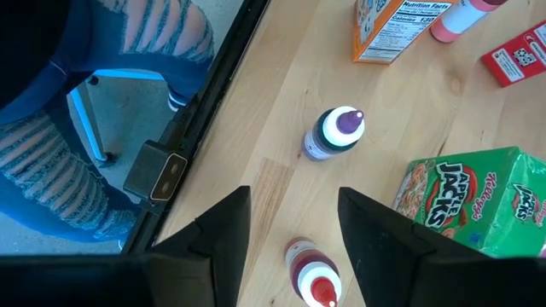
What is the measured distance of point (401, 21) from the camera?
0.226 meters

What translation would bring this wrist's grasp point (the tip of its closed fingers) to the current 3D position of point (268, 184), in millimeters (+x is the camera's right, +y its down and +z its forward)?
(-14, 15, 174)

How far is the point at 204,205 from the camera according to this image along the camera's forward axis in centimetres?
27.8

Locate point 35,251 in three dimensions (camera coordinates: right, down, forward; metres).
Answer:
(-0.866, 0.365, 1.008)

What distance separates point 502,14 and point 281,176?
1.053 feet

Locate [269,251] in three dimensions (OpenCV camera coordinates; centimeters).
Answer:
(-0.3, 9.9, 27.4)

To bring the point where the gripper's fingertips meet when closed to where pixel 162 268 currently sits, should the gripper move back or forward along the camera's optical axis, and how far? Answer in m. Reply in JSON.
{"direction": "back", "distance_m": 0.071}

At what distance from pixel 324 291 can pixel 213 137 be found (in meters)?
0.179

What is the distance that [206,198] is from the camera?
279mm

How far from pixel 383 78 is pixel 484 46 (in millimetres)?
127

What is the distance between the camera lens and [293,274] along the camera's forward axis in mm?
200

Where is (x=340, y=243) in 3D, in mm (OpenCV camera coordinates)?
(69, 92, 278)

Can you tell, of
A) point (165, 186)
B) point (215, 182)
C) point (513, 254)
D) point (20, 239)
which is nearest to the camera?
point (513, 254)

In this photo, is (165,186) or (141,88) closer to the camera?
(165,186)

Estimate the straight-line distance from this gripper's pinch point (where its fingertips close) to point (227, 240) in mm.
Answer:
46

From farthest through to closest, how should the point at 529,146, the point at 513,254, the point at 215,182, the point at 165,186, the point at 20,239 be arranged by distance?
the point at 20,239, the point at 529,146, the point at 215,182, the point at 165,186, the point at 513,254

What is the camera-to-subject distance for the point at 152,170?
22.4cm

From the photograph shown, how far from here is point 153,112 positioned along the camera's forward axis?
109.3cm

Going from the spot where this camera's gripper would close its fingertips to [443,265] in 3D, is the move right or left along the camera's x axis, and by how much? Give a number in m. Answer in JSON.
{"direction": "right", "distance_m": 0.022}

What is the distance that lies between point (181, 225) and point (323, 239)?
0.143 m

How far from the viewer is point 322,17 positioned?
0.311 m

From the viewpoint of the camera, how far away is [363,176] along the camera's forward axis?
0.289m

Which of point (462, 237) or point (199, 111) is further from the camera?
point (199, 111)

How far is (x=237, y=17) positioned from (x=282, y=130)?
0.135 metres

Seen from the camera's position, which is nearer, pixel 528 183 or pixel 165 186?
pixel 528 183

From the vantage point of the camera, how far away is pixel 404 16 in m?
0.220

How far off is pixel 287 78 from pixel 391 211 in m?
0.240
